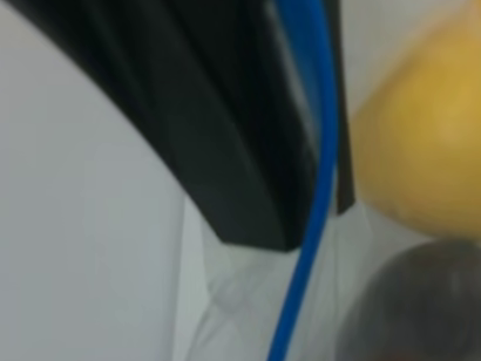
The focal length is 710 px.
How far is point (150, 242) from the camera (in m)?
0.50
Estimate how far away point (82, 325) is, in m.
0.48
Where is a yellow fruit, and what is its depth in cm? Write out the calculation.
Pixel: (471, 124)
Edge pixels: (453, 235), (467, 0)
Size in the image = √((467 − 453)² + (235 − 0)²) = 235 px
Physical size ≈ 7.1 cm
Depth = focal length × physical size ÷ size in the image = 710 × 7.1 ÷ 235 = 21.5 cm
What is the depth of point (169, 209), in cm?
50.4
